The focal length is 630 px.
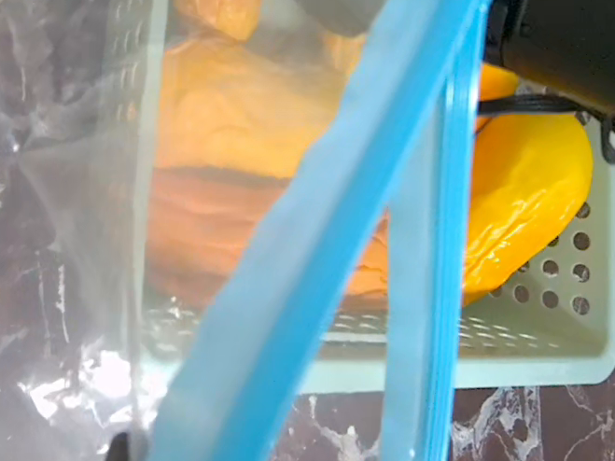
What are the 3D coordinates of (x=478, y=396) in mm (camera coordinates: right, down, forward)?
(93, 87, 430)

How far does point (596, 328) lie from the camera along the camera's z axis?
14.08 inches

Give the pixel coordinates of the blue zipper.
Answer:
[288, 287]

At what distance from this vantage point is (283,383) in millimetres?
84

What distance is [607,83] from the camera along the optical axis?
18.4 cm

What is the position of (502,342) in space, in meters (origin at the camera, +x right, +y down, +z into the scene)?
(0.087, 0.046, 0.346)

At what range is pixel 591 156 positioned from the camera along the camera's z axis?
1.121 ft

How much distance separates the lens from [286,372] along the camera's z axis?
0.084 meters

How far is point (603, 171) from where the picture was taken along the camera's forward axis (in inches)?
13.94

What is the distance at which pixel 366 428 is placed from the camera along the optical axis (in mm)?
379

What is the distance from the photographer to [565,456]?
479 millimetres

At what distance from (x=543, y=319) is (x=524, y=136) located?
94 millimetres
